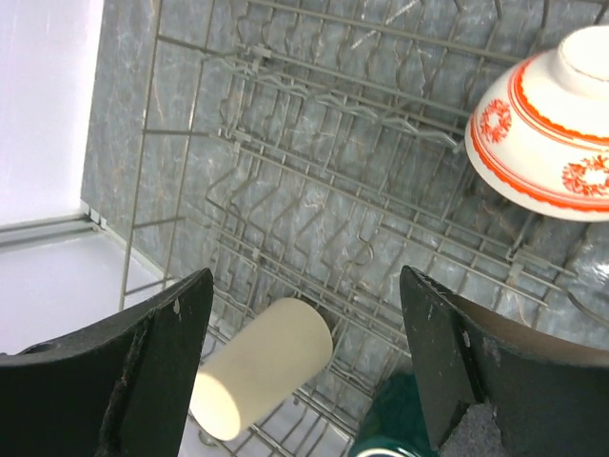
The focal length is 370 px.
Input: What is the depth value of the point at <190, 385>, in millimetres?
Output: About 122 millimetres.
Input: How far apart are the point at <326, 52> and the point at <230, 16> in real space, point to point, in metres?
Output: About 0.126 metres.
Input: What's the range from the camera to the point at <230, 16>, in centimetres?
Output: About 38.8 centimetres.
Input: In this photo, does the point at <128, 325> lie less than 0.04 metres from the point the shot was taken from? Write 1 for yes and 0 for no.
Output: 0
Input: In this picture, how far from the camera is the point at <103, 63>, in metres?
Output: About 0.509 metres.
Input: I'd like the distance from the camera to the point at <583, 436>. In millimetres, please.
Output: About 54 millimetres.
